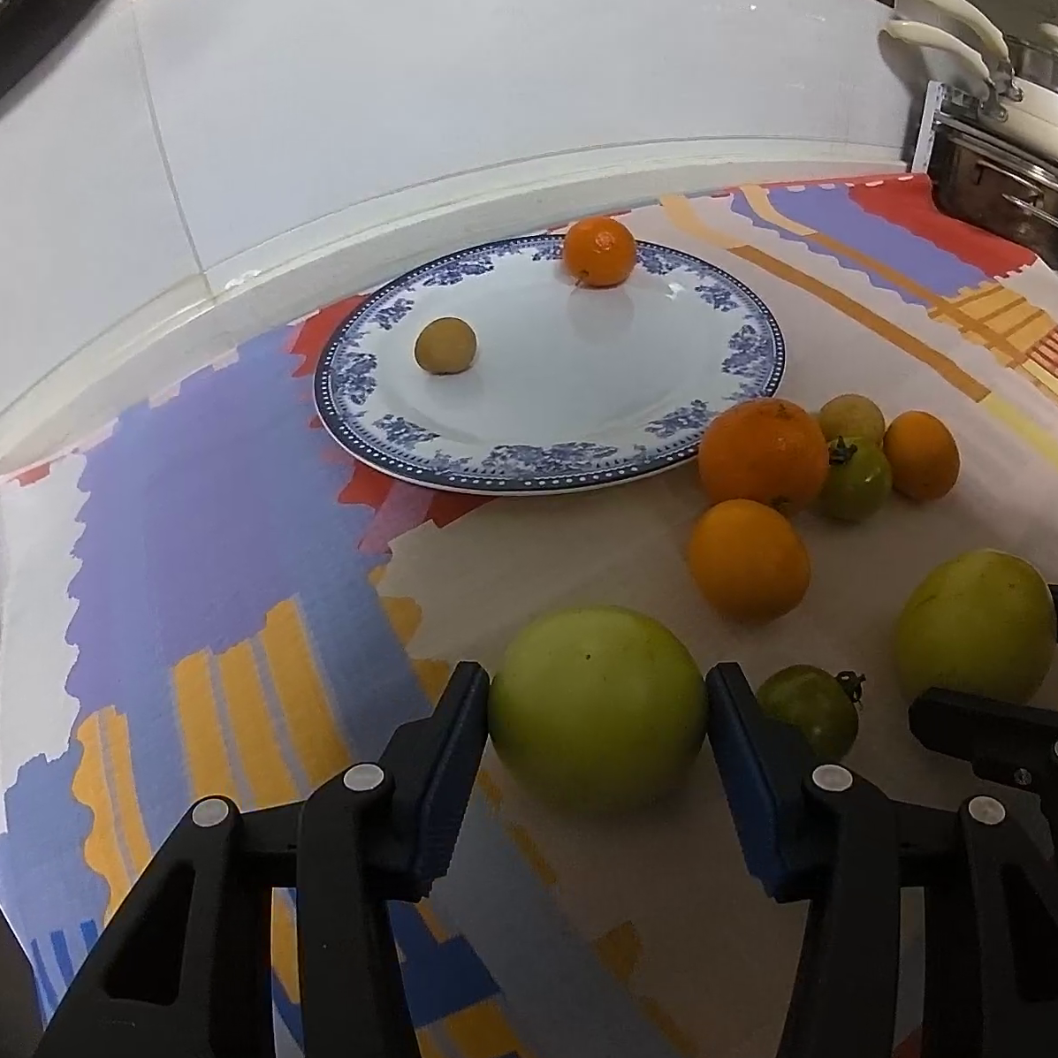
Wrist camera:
[request] To slide the small yellow-brown fruit at pixel column 444, row 345 horizontally in the image until it touches the small green tomato at pixel column 808, row 707, which way does the small yellow-brown fruit at pixel column 444, row 345 move, left or right?
[reply] right
[request] If the large green fruit at pixel column 598, row 705 slid into the small green tomato at pixel column 808, row 707, which way would the small green tomato at pixel column 808, row 707 get knocked from the camera's view, left or right?
[reply] right
